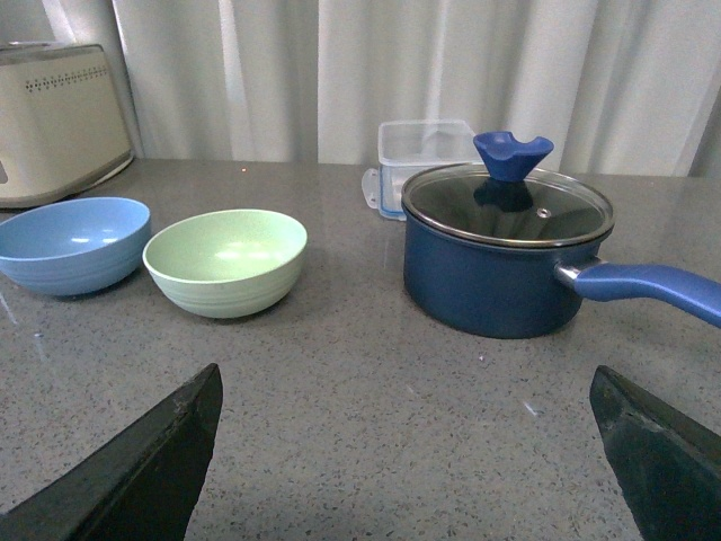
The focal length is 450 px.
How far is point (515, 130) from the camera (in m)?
0.693
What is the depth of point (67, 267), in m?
0.361
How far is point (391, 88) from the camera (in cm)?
69.7
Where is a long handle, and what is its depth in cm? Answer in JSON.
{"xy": [690, 292], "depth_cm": 24.0}
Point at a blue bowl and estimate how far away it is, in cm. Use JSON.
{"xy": [53, 264], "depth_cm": 35.6}
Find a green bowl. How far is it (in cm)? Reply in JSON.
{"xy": [223, 264], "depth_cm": 43.0}
